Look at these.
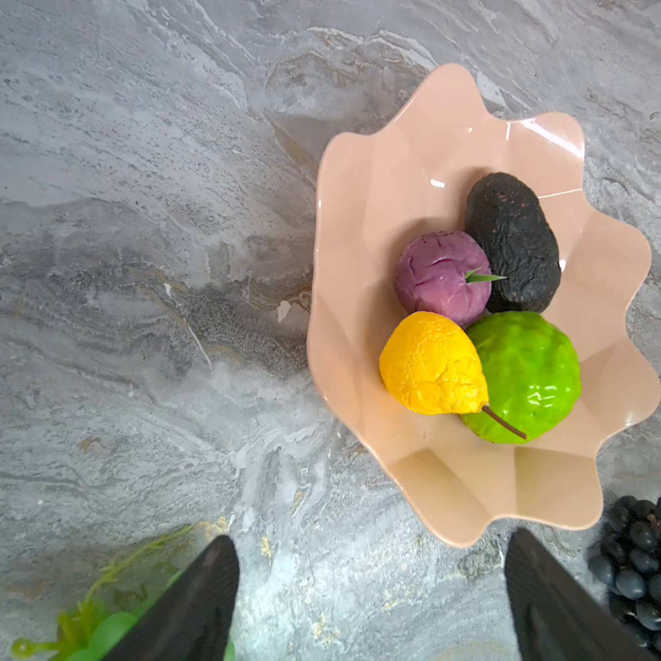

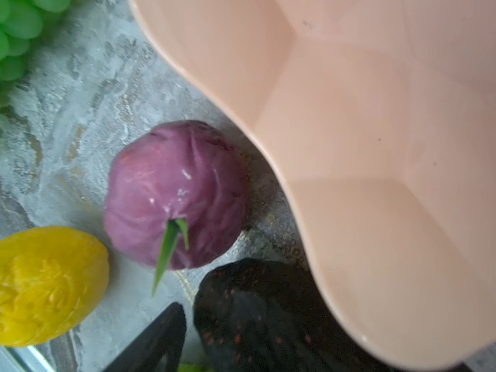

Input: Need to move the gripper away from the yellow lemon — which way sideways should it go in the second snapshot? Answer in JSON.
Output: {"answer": "right"}
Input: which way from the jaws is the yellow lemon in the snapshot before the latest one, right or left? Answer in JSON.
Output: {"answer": "right"}
